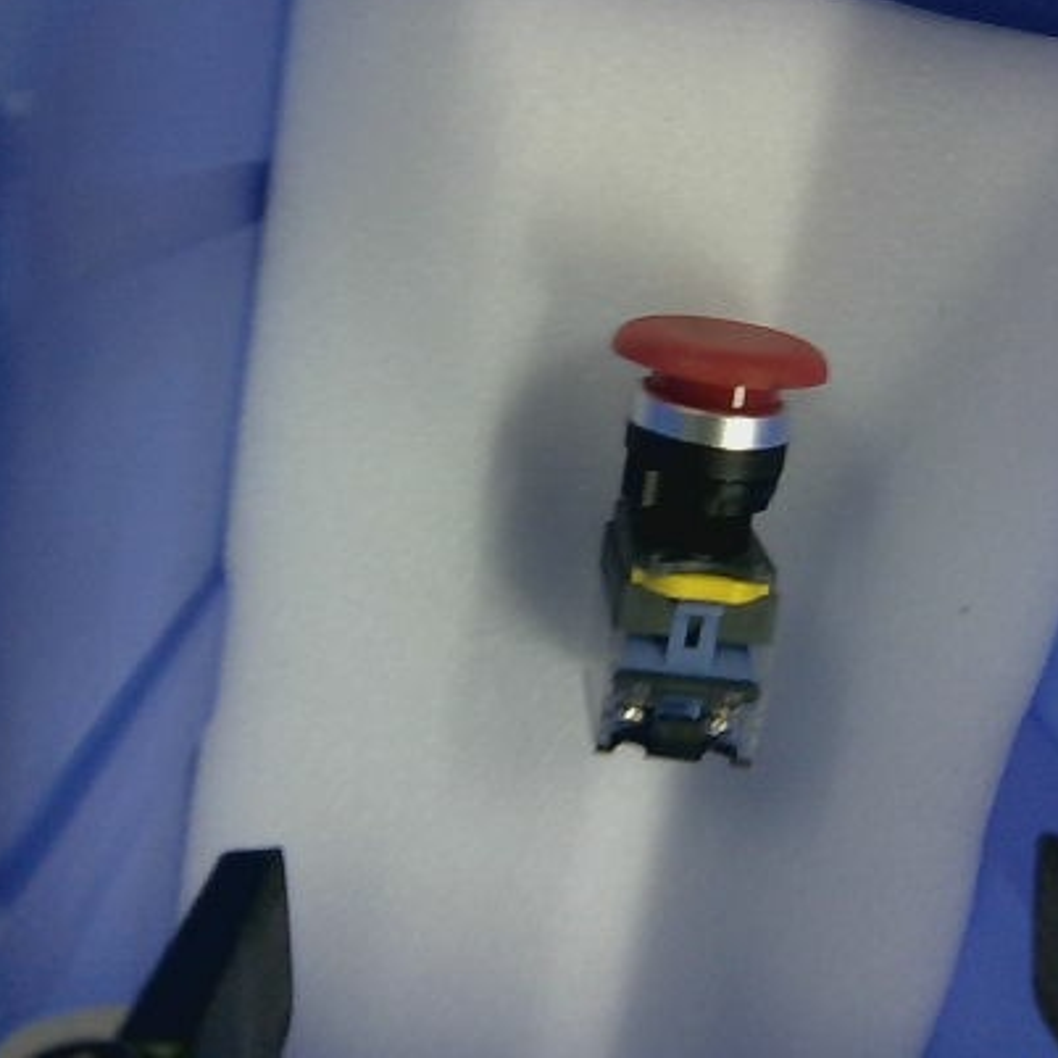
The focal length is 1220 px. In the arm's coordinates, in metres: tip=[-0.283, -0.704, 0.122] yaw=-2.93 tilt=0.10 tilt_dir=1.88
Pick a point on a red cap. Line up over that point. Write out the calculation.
Red cap: pixel (725, 367)
Going straight down, the gripper lands at: (626, 675)
Offset right in the image ≈ 0.018 m
Offset up in the image ≈ 0.057 m
Image right, in the arm's axes = (cos(yaw), sin(yaw)) = (cos(-2.93), sin(-2.93)) = (-0.978, -0.210)
Image up, in the arm's axes = (-sin(yaw), cos(yaw)) = (0.210, -0.978)
Move = offset right · image right + offset up · image up = 0.018 · (-0.978, -0.210) + 0.057 · (0.210, -0.978) = (-0.006, -0.060) m
Goal = tip + move = (-0.283, -0.704) + (-0.006, -0.060) = (-0.289, -0.764) m
Distance to move = √((-0.006)² + (-0.060)²) = 0.060 m
Lined up before moving (within 0.02 m)? 0.060 ≥ 0.02, so no
